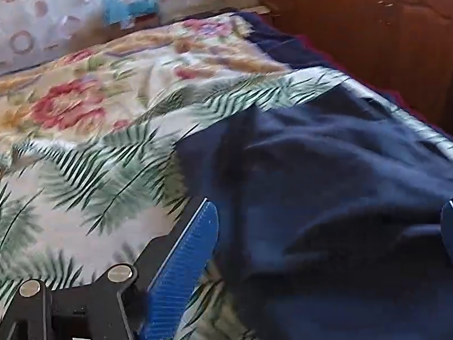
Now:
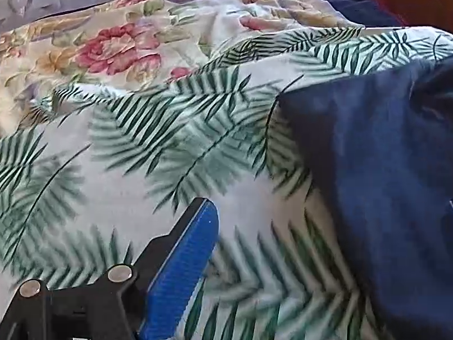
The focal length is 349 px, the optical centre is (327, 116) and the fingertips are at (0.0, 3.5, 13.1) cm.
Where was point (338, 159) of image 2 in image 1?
[208, 190]
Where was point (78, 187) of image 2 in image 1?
[36, 221]
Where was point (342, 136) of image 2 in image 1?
[208, 174]
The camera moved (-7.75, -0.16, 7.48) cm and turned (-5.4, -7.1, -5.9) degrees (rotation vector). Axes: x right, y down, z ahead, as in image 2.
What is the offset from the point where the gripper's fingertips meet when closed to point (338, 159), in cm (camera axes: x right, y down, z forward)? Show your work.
Same point in image 1: (208, 190)
Lens distortion: too large to triangulate
Depth by eye ≈ 22.4 cm
Right of the camera = (x − centre x) × depth / focal length = (338 − 327) × 22.4 / 349 = 0.7 cm
Down from the camera = (y − centre y) × depth / focal length = (159 − 116) × 22.4 / 349 = 2.8 cm
Offset = (right, down, depth) − fingertips = (0.7, 2.8, 22.4) − (0.0, 3.5, 13.1) = (0.7, -0.7, 9.3) cm
Would the fingertips close on that exact spot? no
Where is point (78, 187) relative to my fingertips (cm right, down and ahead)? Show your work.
Same point in image 1: (36, 221)
Lens distortion: too large to triangulate
Depth by eye ≈ 20.1 cm
Right of the camera ≈ -18.0 cm
Down from the camera ≈ 5.1 cm
Offset = (right, down, depth) − fingertips = (-18.0, 5.1, 20.1) − (0.0, 3.5, 13.1) = (-18.0, 1.6, 7.0) cm
Would the fingertips close on that exact spot? no
